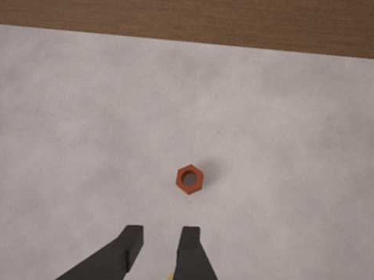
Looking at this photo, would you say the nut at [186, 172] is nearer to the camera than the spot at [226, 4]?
Yep.

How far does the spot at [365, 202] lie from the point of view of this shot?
20.6 centimetres.

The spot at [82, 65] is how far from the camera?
33.6 centimetres.

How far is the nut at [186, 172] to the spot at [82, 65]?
22.6 centimetres.

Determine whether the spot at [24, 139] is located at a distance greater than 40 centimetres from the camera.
Nope.

